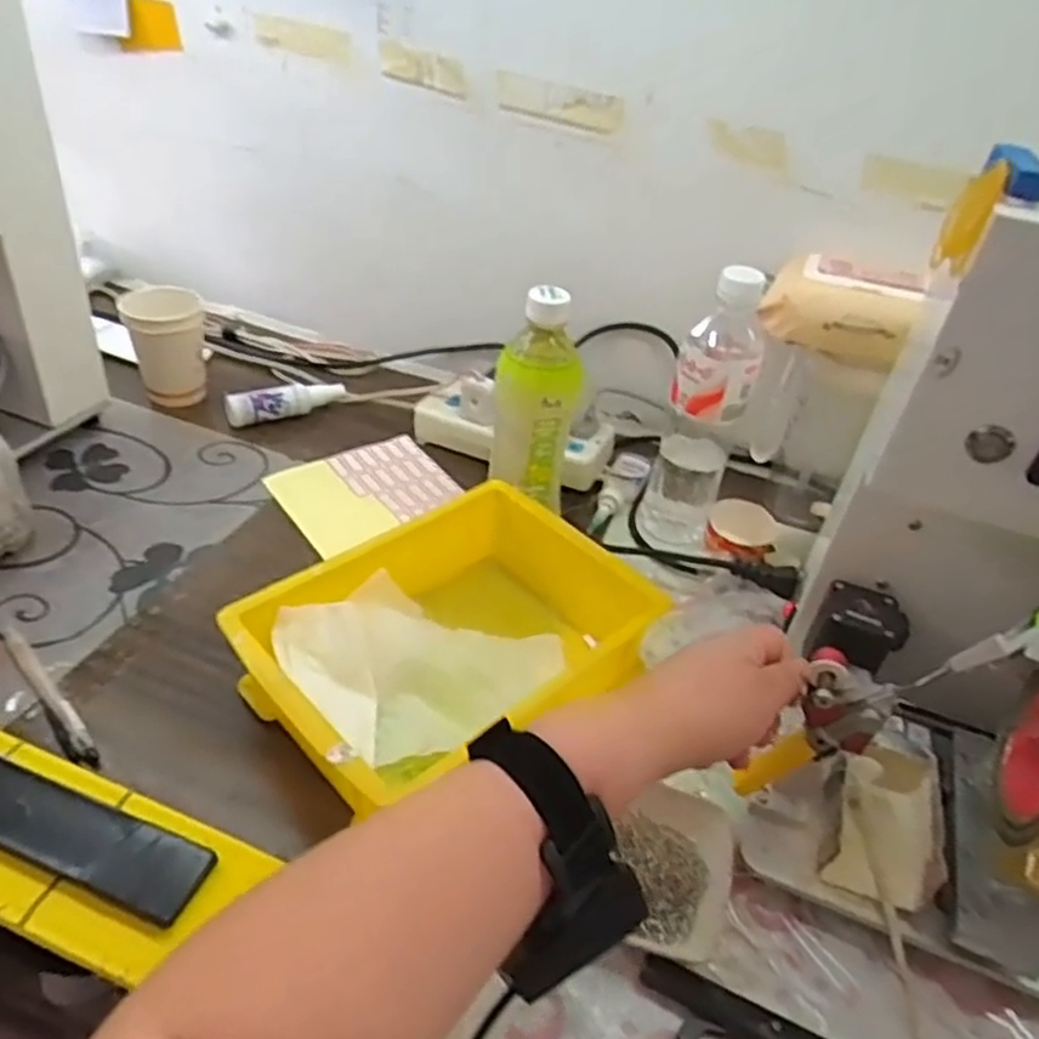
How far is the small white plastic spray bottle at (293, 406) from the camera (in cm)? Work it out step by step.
Edges: (225, 412), (347, 391)
Physical span across the view ≈ 12.2 cm
Span in pixels = √((347 - 225)² + (412 - 391)²) = 124 px
Focal length ≈ 780 px
Depth = focal length × physical span / span in pixels = 780 × 12.2 / 124 = 76.7 cm
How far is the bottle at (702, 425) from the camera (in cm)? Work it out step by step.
Edges: (749, 268), (657, 547)
Physical span across the view ≈ 23.5 cm
Span in pixels = √((749 - 657)² + (547 - 268)²) = 294 px
Depth = focal length × physical span / span in pixels = 780 × 23.5 / 294 = 62.3 cm
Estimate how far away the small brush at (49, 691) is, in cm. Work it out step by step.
Edges: (8, 625), (92, 769)
Physical span across the view ≈ 10.7 cm
Span in pixels = √((92 - 8)² + (769 - 625)²) = 167 px
Depth = focal length × physical span / span in pixels = 780 × 10.7 / 167 = 50.0 cm
